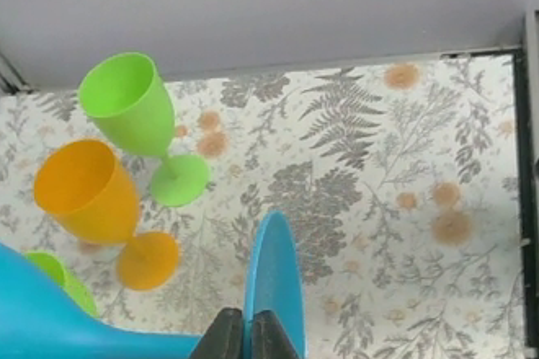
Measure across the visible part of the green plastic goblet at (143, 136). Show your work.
True span ≈ 18.4 cm
Opposite edges: (105, 60), (179, 205)
Span in the image = √((179 − 105)² + (205 − 60)²) = 163 px
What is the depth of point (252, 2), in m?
0.788
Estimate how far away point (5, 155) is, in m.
0.870
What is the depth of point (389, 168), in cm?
68.8
